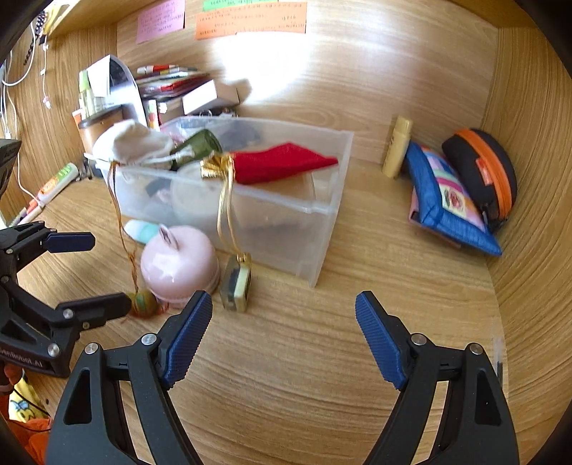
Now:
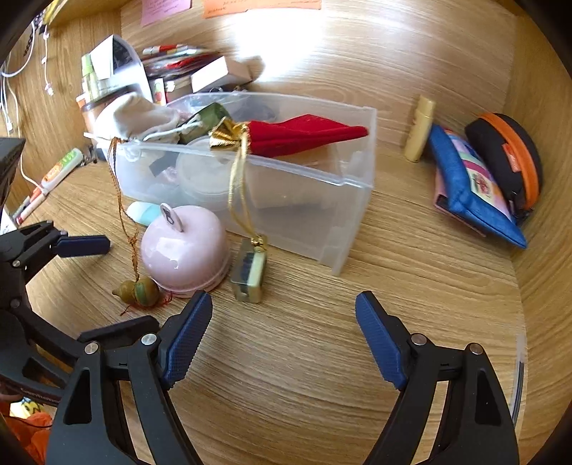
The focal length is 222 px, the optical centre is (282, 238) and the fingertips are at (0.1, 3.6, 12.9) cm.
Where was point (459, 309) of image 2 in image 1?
[432, 316]
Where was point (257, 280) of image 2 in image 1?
[242, 292]
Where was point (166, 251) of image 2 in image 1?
[163, 266]
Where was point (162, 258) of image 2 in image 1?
[159, 272]
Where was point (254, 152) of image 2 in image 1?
[239, 181]
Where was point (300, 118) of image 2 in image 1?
[281, 147]
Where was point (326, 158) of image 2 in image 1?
[302, 183]
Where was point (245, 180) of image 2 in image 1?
[231, 205]
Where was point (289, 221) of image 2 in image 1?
[269, 240]
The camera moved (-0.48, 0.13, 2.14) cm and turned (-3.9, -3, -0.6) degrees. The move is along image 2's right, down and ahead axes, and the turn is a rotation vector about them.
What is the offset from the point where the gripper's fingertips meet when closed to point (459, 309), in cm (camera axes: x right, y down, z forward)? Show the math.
Same point in image 1: (432, 316)
Lens distortion: too large to triangulate
Depth by eye ≈ 12.8 cm
Right of the camera ≈ 14.2 cm
Down from the camera ≈ 5.8 cm
Offset = (right, down, depth) − fingertips = (14.2, 5.8, 12.8) − (0.1, 3.6, 12.9) = (14.1, 2.2, -0.1) cm
Between the fingers? no
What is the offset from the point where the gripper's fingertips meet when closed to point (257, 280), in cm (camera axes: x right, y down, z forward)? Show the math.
Same point in image 1: (242, 292)
Lens distortion: small
Without the rotation = (242, 292) rotated by (3.9, 3, 0.6) degrees = (254, 276)
Parallax in y = 276 − 280 = -4 px, too small to triangulate
Depth by eye ≈ 12.2 cm
Right of the camera = (x − centre x) × depth ÷ focal length = (257 − 282) × 12.2 ÷ 222 = -1.4 cm
Down from the camera = (y − centre y) × depth ÷ focal length = (280 − 238) × 12.2 ÷ 222 = 2.3 cm
Offset = (right, down, depth) − fingertips = (-1.4, 2.3, 12.2) − (0.1, 3.6, 12.9) = (-1.5, -1.3, -0.7) cm
Between the fingers? maybe
